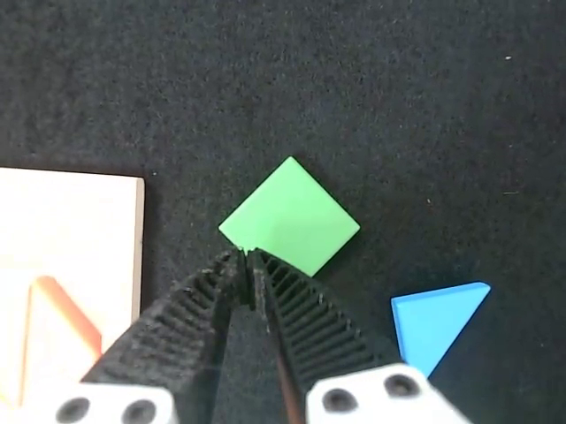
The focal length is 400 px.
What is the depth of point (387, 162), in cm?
14.7
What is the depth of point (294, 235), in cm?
13.8
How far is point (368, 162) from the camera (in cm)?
14.7
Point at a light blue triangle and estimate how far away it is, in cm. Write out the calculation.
Location: (438, 322)
Edge pixels: (407, 295), (460, 332)
Size in the image = sqrt((460 - 407)**2 + (332 - 295)**2) = 65 px
Real size ~ 2.2 cm
Distance = focal length * real size / size in the image = 400 * 2.2 / 65 = 13.5 cm
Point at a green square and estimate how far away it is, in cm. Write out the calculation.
Location: (291, 216)
Edge pixels: (253, 191), (325, 263)
Size in the image = sqrt((325 - 253)**2 + (263 - 191)**2) = 102 px
Real size ~ 3.5 cm
Distance = focal length * real size / size in the image = 400 * 3.5 / 102 = 13.7 cm
